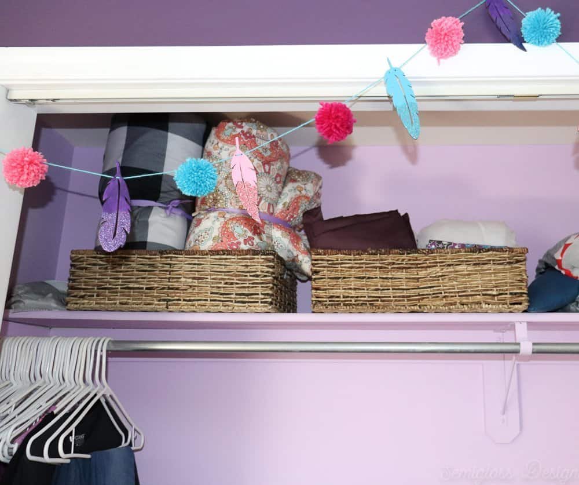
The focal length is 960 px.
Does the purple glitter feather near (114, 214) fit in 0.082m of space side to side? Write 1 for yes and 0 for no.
1

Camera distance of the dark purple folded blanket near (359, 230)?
1.82m.

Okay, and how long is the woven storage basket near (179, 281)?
0.43m.

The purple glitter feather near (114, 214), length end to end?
0.14m.

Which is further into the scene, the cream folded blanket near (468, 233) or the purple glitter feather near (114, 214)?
The cream folded blanket.

